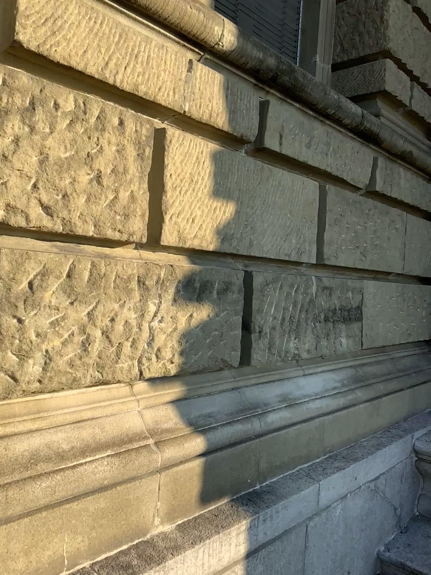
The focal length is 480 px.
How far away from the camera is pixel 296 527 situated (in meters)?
2.15

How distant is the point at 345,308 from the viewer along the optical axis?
2844 mm

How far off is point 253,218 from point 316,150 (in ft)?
2.06

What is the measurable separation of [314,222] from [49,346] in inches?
63.3

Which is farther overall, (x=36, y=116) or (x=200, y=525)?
(x=200, y=525)

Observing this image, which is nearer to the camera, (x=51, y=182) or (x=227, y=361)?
(x=51, y=182)

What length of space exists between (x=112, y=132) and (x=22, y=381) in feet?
2.77

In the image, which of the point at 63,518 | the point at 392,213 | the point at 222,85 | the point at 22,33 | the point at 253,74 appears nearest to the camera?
the point at 22,33

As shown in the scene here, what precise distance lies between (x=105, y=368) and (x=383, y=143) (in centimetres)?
236

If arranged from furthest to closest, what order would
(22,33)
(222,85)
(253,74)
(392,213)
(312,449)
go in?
(392,213)
(312,449)
(253,74)
(222,85)
(22,33)

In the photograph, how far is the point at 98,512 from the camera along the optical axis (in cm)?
152

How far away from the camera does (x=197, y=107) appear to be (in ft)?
6.16

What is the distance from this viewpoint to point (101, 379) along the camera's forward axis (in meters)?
1.63

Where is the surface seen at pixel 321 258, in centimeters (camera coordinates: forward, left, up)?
(267, -60, 13)

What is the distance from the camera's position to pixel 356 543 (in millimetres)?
2643

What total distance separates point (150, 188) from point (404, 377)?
2.42 metres

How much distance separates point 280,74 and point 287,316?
1164mm

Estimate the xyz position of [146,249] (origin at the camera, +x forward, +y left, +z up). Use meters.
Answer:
(1.80, 0.26, 0.12)

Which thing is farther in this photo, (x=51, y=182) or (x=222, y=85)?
(x=222, y=85)

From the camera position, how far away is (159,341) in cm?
179

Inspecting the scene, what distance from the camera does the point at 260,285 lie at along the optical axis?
7.42 ft

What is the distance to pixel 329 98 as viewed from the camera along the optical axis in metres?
2.57

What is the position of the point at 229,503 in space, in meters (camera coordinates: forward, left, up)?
(1.91, -0.06, -0.89)
